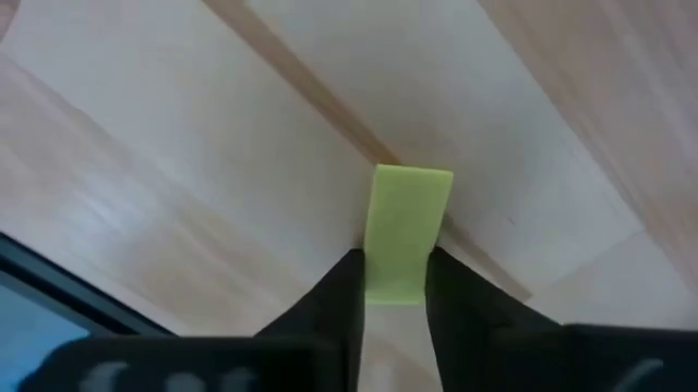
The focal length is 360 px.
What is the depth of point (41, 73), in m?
0.078
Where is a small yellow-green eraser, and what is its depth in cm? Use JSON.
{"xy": [410, 190], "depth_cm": 8.7}
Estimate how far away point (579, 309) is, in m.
0.105
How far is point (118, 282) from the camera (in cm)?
10.6
